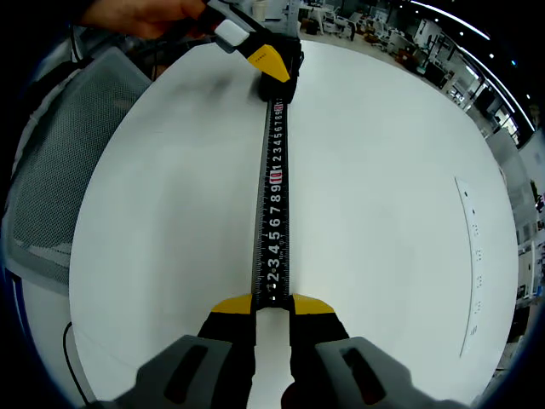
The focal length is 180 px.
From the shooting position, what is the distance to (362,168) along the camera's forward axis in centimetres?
17.3

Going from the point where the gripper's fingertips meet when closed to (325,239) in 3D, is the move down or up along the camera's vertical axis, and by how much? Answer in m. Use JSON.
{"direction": "up", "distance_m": 0.037}

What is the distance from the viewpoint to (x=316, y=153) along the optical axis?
0.175 m

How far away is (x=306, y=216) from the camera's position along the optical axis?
0.151 m

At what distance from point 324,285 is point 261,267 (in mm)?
55

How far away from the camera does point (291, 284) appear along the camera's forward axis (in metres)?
0.131

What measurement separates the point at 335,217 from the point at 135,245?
191 mm

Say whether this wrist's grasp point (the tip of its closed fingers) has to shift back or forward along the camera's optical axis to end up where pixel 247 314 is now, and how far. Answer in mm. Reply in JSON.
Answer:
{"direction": "back", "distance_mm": 45}

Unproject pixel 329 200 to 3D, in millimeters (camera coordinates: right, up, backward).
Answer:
(48, 9, -157)

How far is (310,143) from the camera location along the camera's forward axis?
180 millimetres

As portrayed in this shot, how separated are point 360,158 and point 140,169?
25.1 centimetres

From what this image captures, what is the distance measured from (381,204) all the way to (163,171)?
0.228m

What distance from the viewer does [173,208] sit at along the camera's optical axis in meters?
0.148

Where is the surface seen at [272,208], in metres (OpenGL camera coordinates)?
(-0.003, 0.001, -0.139)

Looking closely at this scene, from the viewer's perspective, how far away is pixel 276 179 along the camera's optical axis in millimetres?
150

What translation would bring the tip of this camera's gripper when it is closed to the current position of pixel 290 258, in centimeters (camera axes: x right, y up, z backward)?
(0.7, 2.4, -1.3)

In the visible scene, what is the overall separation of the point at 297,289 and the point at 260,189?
8.8cm

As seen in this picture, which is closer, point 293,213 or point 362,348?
point 362,348

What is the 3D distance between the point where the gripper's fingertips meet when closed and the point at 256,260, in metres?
0.032

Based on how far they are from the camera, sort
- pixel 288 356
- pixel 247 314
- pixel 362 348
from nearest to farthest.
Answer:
pixel 362 348 < pixel 247 314 < pixel 288 356

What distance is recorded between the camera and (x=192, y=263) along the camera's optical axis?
0.132 m

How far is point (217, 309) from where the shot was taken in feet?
0.269

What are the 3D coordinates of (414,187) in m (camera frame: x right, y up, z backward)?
(0.167, 0.028, -0.170)

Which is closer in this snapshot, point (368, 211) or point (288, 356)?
point (288, 356)

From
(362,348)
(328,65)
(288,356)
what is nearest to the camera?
(362,348)

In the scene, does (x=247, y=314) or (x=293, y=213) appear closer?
(x=247, y=314)

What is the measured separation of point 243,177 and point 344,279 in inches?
4.92
